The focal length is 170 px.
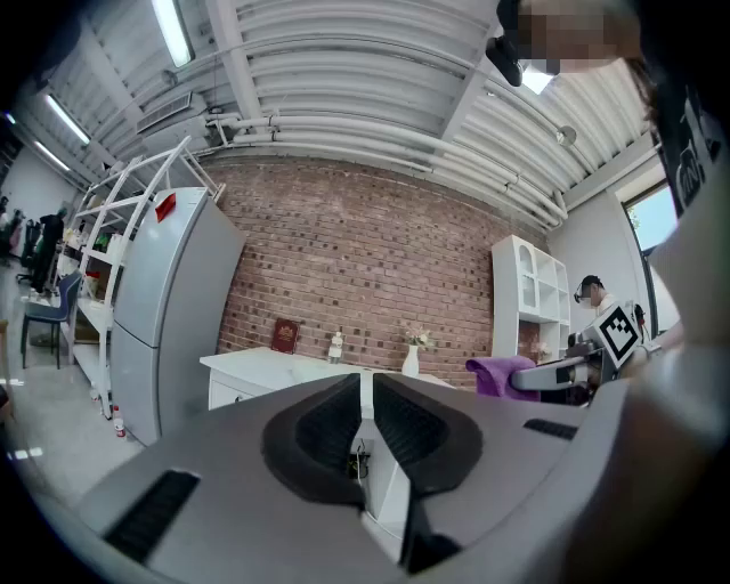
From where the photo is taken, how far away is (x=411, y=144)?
130.0 centimetres

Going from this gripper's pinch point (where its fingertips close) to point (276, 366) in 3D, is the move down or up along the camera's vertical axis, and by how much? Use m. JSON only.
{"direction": "down", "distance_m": 0.315}

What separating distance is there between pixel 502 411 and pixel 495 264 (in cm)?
178.8

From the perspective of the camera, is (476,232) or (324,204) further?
(476,232)

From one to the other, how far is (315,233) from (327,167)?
30.97 inches

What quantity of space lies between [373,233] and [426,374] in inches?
46.30

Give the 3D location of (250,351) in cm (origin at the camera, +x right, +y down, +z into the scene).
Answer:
(-65.4, 35.5, 85.2)

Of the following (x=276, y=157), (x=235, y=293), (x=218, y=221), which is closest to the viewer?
(x=218, y=221)

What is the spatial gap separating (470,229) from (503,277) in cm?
58.5

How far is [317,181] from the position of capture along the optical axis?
1420 mm

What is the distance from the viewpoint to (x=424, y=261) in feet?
4.500

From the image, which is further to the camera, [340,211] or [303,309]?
[340,211]

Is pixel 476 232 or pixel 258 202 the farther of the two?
pixel 476 232

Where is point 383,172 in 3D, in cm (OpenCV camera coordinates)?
(19.5, -118.8, 153.9)

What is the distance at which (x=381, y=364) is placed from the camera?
116.0 cm

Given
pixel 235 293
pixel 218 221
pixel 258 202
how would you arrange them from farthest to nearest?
pixel 258 202
pixel 235 293
pixel 218 221

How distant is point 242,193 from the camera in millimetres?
1310

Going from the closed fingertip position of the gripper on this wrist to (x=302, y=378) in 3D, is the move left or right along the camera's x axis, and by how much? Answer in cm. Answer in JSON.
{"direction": "left", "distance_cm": 27.3}

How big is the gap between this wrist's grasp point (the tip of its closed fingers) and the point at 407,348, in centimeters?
119.9

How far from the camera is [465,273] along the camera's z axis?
1.405 m

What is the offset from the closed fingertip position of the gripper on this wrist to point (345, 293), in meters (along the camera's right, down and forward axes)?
(-0.149, -0.028, 1.127)

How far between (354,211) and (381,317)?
0.911 m

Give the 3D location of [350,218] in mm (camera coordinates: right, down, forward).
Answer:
(-115, -600, 1372)

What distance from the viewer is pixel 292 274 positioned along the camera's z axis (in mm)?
1218

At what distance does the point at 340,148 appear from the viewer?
1.323 metres

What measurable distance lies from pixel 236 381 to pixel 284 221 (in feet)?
3.953

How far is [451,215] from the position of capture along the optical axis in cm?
152.9
